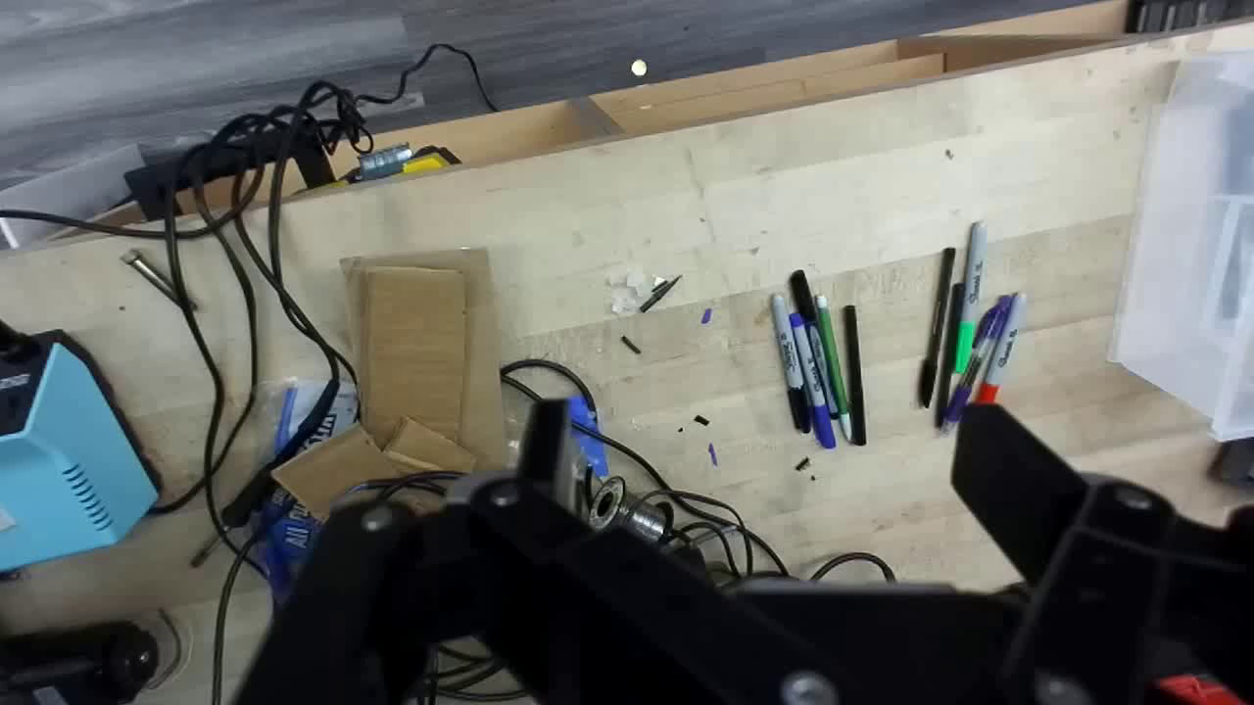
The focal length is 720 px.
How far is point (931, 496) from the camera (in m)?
0.703
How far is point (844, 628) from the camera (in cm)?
8.9
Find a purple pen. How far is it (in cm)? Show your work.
Position in the image: (994, 319)
Edge pixels: (946, 432), (1003, 296)
Size in pixels = sqrt((1003 - 946)**2 + (432 - 296)**2) = 147 px
Physical size ~ 13.4 cm
Depth = focal length * physical size / size in pixels = 720 * 13.4 / 147 = 65.6 cm
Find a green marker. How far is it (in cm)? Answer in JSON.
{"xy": [820, 300], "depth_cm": 59.9}
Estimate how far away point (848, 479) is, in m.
0.680
